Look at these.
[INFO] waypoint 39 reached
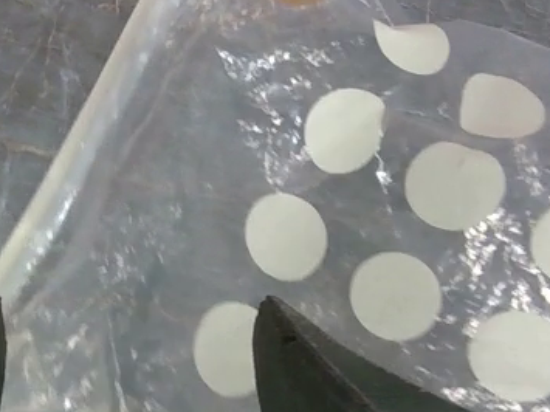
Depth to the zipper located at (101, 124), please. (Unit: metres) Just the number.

0.221

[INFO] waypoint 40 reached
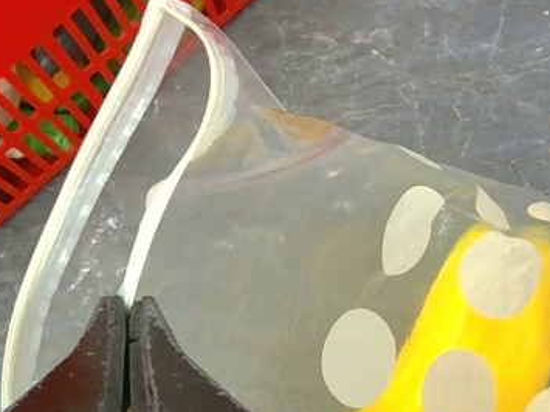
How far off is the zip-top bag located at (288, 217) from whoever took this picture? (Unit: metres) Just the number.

0.202

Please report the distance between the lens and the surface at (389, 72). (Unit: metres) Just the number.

0.445

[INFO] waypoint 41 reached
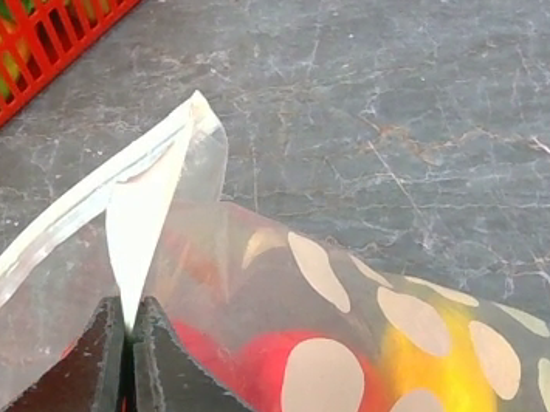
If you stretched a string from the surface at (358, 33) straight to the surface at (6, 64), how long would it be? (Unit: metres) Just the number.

0.250

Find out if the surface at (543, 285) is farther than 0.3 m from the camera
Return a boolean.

true

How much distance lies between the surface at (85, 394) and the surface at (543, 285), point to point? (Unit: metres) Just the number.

0.324

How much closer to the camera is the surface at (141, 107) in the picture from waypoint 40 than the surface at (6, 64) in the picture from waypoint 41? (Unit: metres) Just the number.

0.252

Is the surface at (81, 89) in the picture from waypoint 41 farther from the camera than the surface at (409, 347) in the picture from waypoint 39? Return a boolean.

true

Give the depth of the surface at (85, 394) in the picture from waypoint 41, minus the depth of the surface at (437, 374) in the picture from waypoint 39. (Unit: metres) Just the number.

-0.128

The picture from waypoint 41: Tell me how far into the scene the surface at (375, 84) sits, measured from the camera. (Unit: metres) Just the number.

0.458

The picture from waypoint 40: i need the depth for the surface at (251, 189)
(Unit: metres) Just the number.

0.186

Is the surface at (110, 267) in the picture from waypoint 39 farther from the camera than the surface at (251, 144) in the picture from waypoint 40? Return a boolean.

true

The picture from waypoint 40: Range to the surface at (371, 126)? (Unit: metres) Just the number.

0.429

